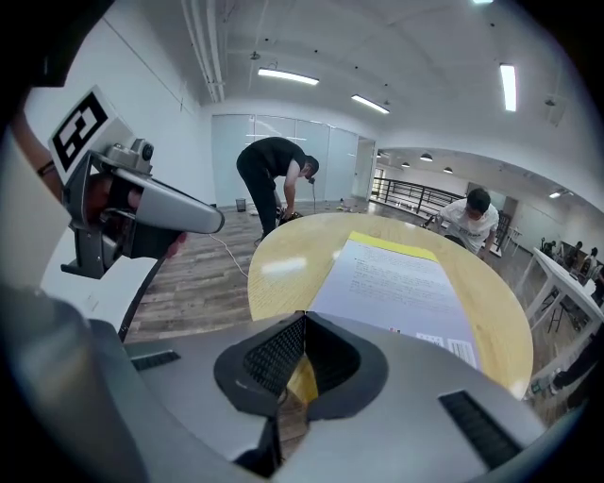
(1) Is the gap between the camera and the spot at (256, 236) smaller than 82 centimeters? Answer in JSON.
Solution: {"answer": false}
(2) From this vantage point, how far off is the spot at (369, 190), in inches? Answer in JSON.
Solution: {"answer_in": 183.4}
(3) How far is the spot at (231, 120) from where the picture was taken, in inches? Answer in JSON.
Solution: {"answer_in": 92.5}
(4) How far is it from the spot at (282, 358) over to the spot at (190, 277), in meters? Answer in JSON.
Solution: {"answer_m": 1.470}
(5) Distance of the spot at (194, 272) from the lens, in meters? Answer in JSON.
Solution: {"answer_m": 1.145}
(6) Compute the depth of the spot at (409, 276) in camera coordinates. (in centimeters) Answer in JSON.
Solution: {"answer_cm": 16.6}
